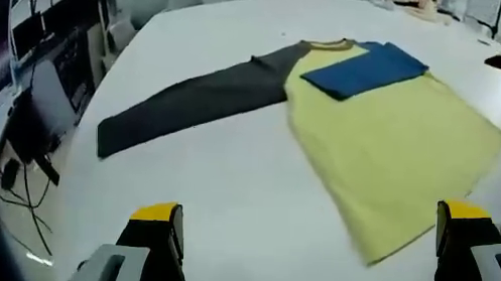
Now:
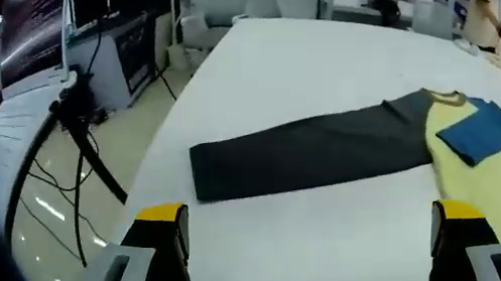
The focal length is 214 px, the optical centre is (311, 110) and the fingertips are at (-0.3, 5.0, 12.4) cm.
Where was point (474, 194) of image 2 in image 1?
[339, 125]
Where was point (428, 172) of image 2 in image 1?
[282, 109]
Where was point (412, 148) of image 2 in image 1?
[270, 90]
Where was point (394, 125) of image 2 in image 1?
[257, 74]
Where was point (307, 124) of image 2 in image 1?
[182, 86]
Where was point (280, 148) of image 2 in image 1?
[157, 108]
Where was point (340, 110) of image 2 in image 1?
[213, 71]
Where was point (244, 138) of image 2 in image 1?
[134, 107]
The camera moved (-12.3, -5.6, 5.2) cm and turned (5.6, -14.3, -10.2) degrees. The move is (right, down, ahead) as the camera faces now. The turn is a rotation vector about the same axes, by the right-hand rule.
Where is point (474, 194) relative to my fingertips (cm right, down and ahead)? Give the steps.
Match in image 1: (339, 125)
Lens distortion: too large to triangulate
Estimated depth ≈ 20.9 cm
Right of the camera ≈ 22.0 cm
Down from the camera ≈ 11.4 cm
From the fingertips = (right, down, depth) - fingertips = (22.0, 11.4, 20.9) - (-0.3, 5.0, 12.4) = (22.3, 6.4, 8.5) cm
Between the fingers? no
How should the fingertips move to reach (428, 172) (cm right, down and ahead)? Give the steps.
Match in image 1: (282, 109)
Lens distortion: too large to triangulate
Estimated depth ≈ 24.6 cm
Right of the camera ≈ 15.7 cm
Down from the camera ≈ 8.3 cm
From the fingertips = (right, down, depth) - fingertips = (15.7, 8.3, 24.6) - (-0.3, 5.0, 12.4) = (16.0, 3.3, 12.2) cm
Between the fingers? no
